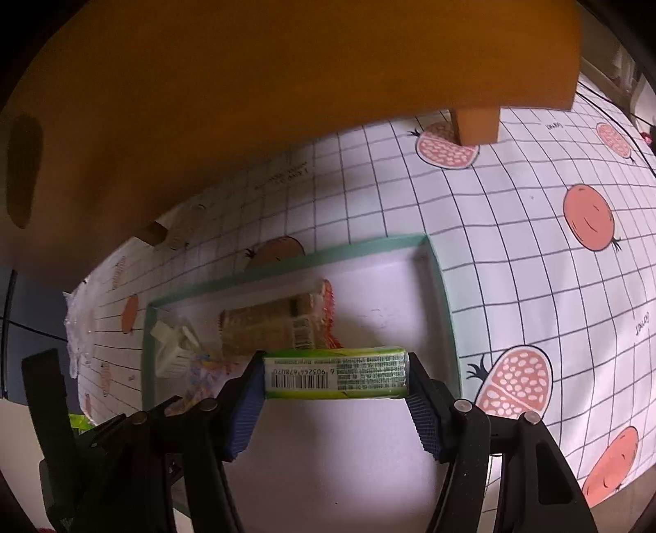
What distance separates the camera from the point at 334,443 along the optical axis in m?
0.153

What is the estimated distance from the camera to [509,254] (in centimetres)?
14.7

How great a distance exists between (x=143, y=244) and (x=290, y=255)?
334mm

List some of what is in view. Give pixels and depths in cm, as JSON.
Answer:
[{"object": "snack packet", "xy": [267, 328], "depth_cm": 16.8}, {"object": "green pack", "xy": [361, 365], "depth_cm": 10.2}]

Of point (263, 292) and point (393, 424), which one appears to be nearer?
point (393, 424)

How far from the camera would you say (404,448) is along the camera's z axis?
0.136 meters

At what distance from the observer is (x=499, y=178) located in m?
0.164

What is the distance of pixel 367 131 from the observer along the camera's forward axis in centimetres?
23.0

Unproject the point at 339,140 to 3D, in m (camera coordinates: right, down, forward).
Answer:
(0.008, -0.159, 0.240)

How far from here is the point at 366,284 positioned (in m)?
0.179

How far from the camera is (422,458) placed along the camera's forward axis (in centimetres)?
12.9

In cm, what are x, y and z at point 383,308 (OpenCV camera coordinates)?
(3.5, 1.4, 17.0)

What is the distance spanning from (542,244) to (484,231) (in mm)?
50

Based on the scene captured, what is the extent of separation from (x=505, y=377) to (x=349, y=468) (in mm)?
120

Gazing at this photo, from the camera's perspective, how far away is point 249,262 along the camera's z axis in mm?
231

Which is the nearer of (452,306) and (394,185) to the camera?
(452,306)

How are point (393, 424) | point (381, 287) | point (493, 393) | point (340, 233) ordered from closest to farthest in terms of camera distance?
1. point (493, 393)
2. point (393, 424)
3. point (381, 287)
4. point (340, 233)

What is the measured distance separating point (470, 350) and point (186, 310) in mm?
269
